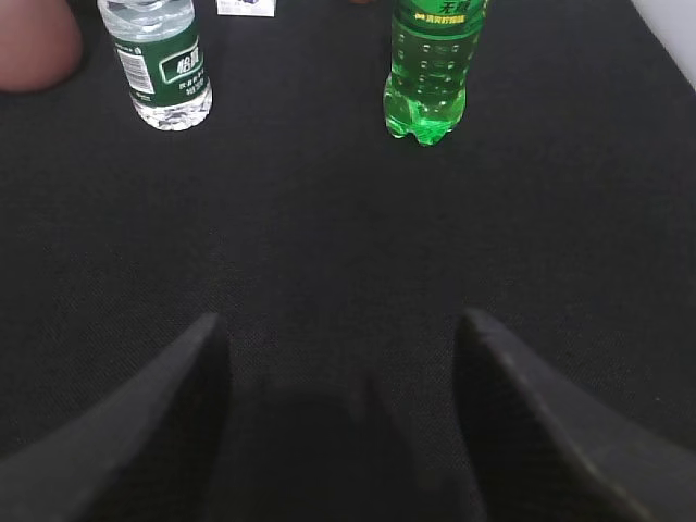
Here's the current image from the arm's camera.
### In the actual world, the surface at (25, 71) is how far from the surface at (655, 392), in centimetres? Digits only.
43.9

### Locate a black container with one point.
Not in this picture.

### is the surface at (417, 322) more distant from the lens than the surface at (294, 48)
Nope.

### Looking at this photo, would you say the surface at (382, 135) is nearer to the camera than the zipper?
No zipper visible.

